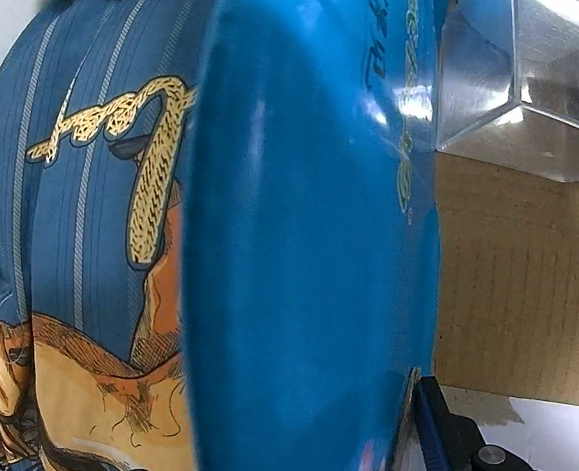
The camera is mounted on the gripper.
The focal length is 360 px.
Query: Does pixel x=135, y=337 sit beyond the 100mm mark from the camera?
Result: Yes.
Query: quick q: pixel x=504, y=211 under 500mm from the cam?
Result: Yes.
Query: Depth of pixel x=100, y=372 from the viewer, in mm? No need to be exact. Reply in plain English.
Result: It's roughly 207mm from the lens.
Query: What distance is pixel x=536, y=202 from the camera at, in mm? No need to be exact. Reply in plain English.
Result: I'd say 232mm.
